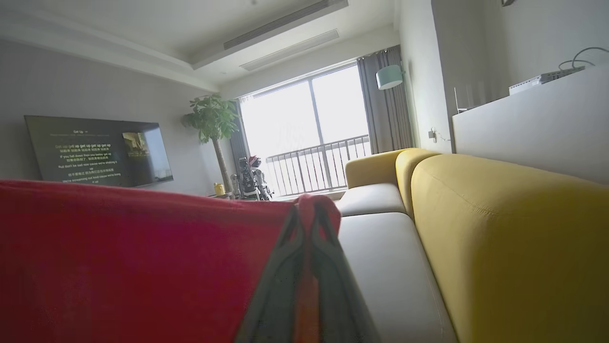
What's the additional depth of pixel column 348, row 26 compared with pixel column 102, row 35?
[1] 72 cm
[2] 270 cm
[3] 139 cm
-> [1]
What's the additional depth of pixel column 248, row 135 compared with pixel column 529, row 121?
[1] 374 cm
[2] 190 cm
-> [1]
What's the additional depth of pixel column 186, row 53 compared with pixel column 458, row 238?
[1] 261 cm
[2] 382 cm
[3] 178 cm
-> [1]
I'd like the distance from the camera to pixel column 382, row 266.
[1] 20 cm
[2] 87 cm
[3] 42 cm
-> [2]
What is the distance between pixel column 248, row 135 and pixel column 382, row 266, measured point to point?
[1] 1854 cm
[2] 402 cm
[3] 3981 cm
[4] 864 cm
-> [2]
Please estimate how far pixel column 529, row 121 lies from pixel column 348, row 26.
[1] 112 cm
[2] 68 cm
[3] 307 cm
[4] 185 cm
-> [3]
